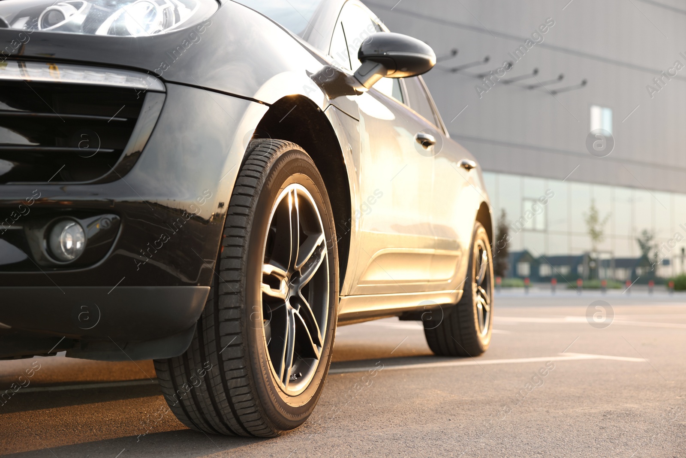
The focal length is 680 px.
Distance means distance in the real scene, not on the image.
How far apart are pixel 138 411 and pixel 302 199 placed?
1.11m

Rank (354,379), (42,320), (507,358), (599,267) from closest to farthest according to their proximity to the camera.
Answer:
(42,320)
(354,379)
(507,358)
(599,267)

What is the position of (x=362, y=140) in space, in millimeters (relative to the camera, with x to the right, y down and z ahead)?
(83, -376, 2916)

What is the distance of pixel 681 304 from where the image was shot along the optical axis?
18.6 meters

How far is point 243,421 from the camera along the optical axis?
213 centimetres

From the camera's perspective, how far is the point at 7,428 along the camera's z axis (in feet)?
7.93

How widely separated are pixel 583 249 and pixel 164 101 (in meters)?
33.8

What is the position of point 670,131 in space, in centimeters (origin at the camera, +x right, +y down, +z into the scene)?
(1772, -524, 3700)

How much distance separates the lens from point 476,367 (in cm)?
426

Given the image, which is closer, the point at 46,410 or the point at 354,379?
the point at 46,410

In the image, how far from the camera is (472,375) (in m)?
3.90

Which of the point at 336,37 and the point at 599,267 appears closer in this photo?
the point at 336,37

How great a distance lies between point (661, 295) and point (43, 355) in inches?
1110

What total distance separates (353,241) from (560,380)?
1654 millimetres

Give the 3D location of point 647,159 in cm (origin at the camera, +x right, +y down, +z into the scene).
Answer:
(1593, -365, 3578)

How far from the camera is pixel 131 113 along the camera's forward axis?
186 centimetres

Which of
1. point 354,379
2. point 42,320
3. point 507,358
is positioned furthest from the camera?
point 507,358

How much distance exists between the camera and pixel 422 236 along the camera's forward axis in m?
3.61

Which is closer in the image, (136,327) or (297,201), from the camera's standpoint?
(136,327)

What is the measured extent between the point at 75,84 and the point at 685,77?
140 ft

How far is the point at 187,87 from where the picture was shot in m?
1.93

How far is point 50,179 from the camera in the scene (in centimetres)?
178

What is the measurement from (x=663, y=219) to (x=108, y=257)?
39.4m
